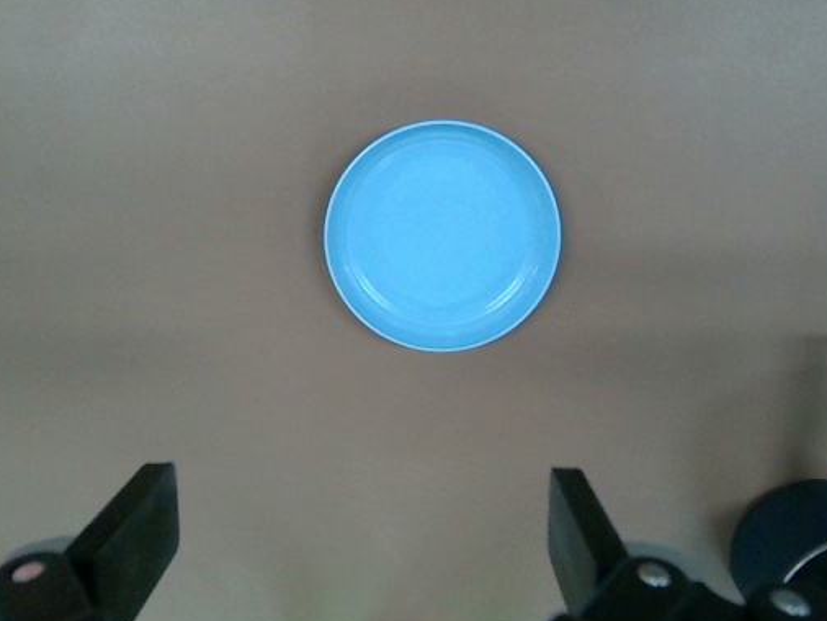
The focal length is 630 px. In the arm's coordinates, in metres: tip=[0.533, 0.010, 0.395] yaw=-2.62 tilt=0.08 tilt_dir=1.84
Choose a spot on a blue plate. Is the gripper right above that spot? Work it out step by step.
Blue plate: at (442, 232)
Where the gripper would land: (403, 233)
Gap right in the picture ≈ 0.034 m
Gap up in the picture ≈ 0.000 m
Picture right, in the arm's axes = (cos(yaw), sin(yaw)) = (cos(-2.62), sin(-2.62)) = (-0.867, -0.498)
Picture up, in the arm's axes = (-sin(yaw), cos(yaw)) = (0.498, -0.867)
Move = gap right × picture right + gap up × picture up = 0.034 × (-0.867, -0.498) + 0.000 × (0.498, -0.867) = (-0.029, -0.017) m
New position = tip + move = (0.533, 0.010) + (-0.029, -0.017) = (0.504, -0.007) m
Distance to move = √((-0.029)² + (-0.017)²) = 0.034 m
Lined up (within 0.02 m)? 0.034 ≥ 0.02, so no
